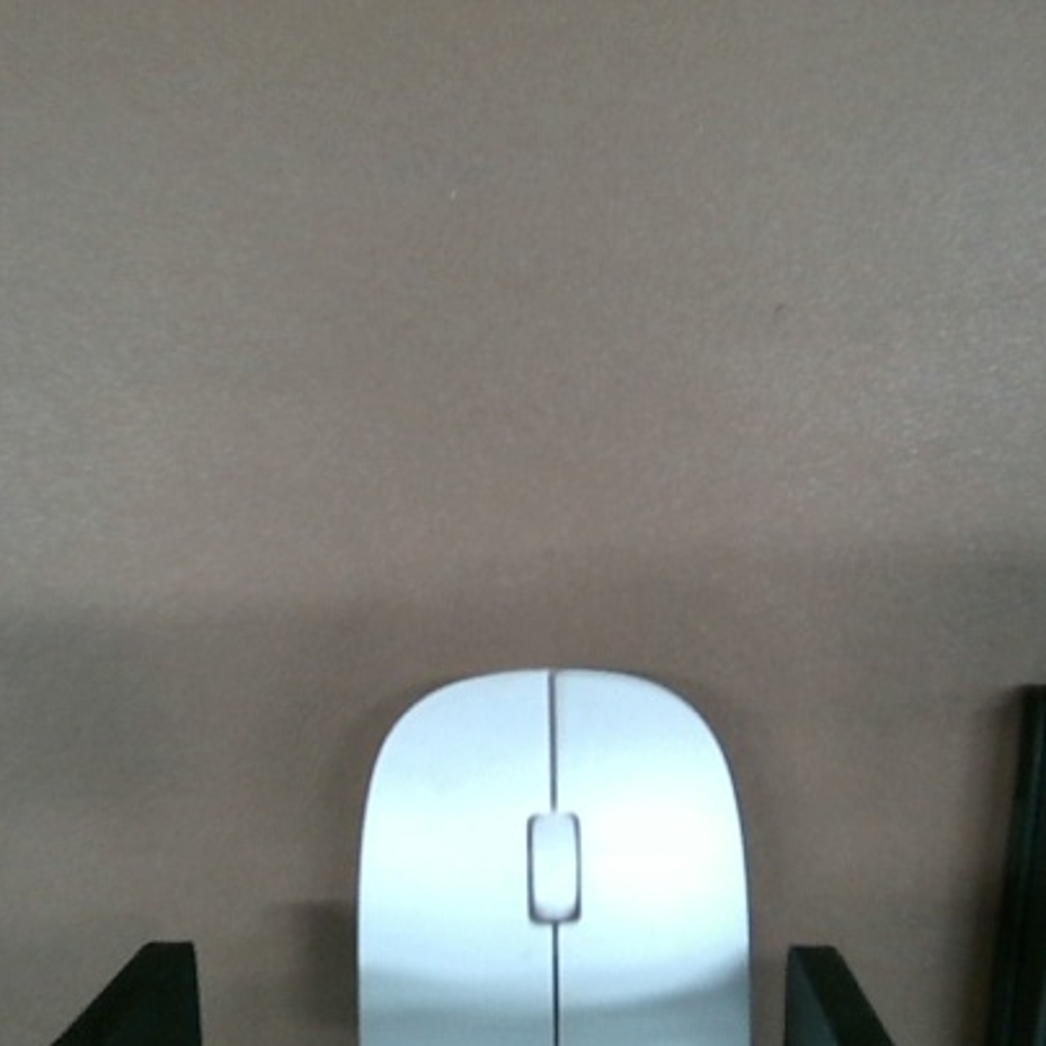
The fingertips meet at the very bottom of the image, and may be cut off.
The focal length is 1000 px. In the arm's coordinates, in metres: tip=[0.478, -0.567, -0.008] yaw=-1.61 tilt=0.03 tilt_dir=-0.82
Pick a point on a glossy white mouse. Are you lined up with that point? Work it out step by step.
Glossy white mouse: at (556, 956)
Spot straight below the gripper: (492, 1009)
Gap right in the picture ≈ 0.010 m
Gap up in the picture ≈ 0.020 m
Picture right, in the arm's axes = (cos(yaw), sin(yaw)) = (cos(-1.61), sin(-1.61)) = (-0.039, -0.999)
Picture up, in the arm's axes = (-sin(yaw), cos(yaw)) = (0.999, -0.039)
Move = gap right × picture right + gap up × picture up = 0.010 × (-0.039, -0.999) + 0.020 × (0.999, -0.039) = (0.020, -0.011) m
Target = tip + move = (0.478, -0.567) + (0.020, -0.011) = (0.498, -0.578) m
Distance to move = √(0.020² + (-0.011)²) = 0.023 m
Lined up (within 0.02 m)? 0.023 ≥ 0.02, so no
